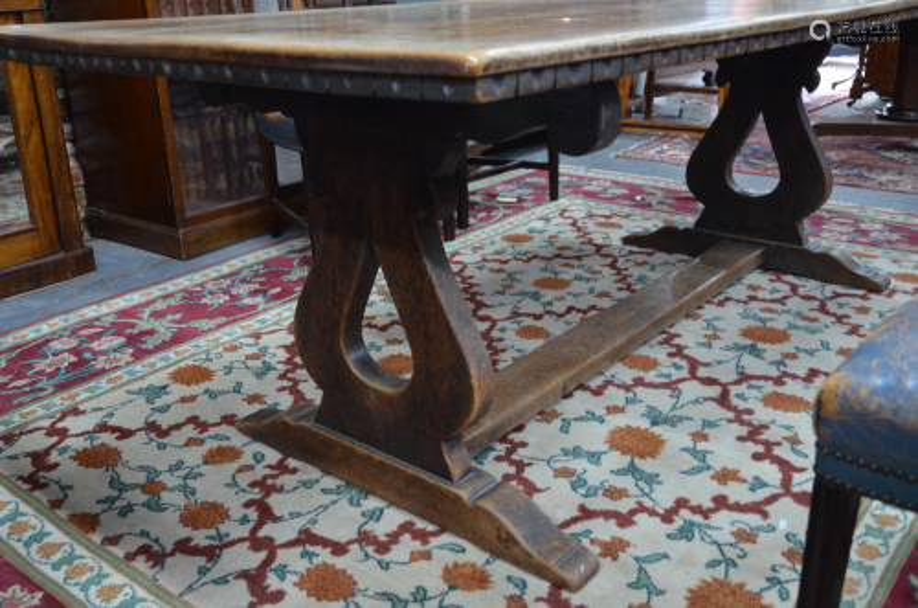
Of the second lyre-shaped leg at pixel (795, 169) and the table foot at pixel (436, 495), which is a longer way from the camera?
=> the second lyre-shaped leg
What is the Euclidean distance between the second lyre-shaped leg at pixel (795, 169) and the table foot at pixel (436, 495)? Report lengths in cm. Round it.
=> 148 cm
